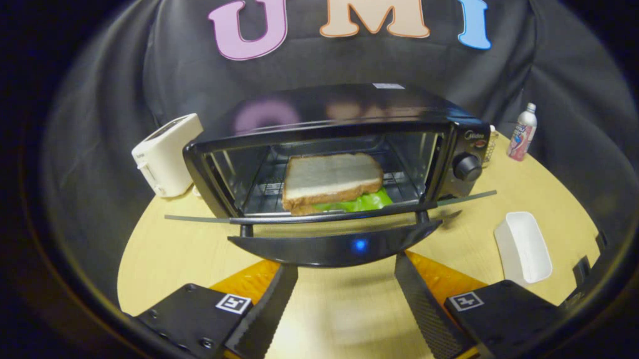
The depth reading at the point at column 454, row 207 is 29.5 centimetres.
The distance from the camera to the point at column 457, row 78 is 54.6 centimetres.
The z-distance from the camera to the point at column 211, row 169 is 18.8 centimetres.
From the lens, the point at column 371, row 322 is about 17.6 centimetres away.
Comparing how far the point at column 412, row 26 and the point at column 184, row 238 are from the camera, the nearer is the point at column 184, row 238.
